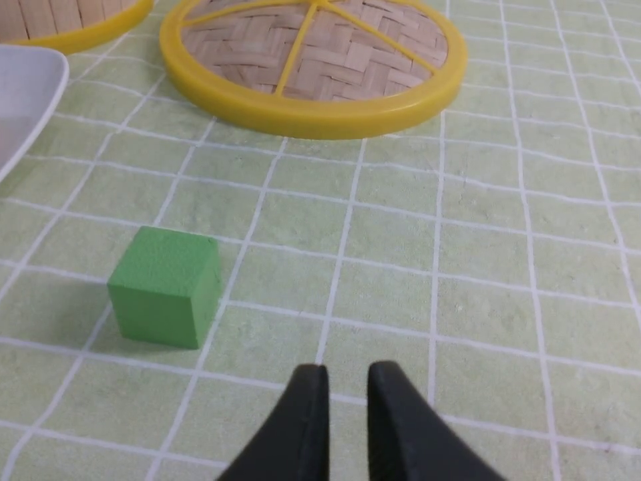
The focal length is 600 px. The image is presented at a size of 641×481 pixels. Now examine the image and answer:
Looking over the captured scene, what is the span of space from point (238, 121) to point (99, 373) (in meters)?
0.194

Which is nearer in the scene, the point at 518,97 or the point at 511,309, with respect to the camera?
the point at 511,309

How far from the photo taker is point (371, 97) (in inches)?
15.41

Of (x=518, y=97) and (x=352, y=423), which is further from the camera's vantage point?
(x=518, y=97)

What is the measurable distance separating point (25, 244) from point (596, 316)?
10.99 inches

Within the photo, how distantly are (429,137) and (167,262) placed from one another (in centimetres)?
21.2

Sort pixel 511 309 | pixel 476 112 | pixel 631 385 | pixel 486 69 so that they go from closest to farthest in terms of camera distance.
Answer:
pixel 631 385
pixel 511 309
pixel 476 112
pixel 486 69

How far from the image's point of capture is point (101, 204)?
325 mm

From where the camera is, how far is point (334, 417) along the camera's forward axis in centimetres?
24.1

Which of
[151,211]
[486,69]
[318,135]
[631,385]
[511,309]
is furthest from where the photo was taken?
[486,69]

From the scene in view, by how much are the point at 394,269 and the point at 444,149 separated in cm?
11.6

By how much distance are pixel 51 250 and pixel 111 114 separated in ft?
0.402

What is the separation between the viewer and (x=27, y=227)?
1.010 feet

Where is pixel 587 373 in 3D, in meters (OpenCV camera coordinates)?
(0.117, 0.058, 0.265)

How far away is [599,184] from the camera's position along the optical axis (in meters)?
0.369

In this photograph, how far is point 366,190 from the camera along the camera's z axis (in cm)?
34.7

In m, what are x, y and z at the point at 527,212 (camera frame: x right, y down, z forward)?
(0.118, -0.016, 0.344)

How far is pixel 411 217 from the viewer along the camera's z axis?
333 mm

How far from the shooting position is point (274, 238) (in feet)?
1.032

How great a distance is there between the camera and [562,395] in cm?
25.6

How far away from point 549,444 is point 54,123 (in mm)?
324

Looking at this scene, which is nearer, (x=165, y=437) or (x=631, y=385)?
(x=165, y=437)

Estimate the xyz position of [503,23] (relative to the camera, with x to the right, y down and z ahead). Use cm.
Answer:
(16.0, -19.0, 53.6)
